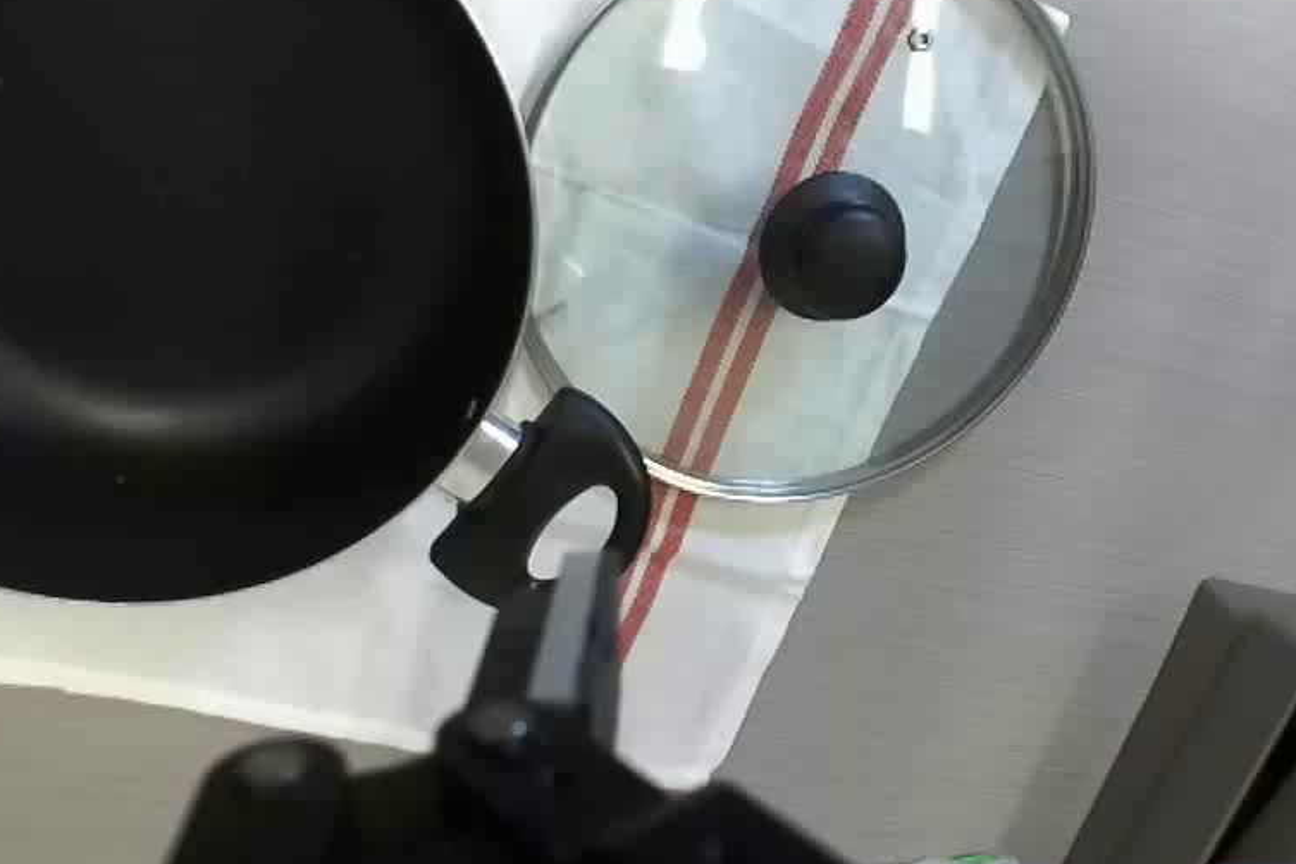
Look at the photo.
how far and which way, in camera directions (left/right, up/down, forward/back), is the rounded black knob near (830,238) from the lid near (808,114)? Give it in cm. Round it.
right by 1 cm, down by 5 cm, back by 3 cm
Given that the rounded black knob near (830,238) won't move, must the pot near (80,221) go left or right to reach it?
right
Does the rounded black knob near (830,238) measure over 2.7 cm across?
yep
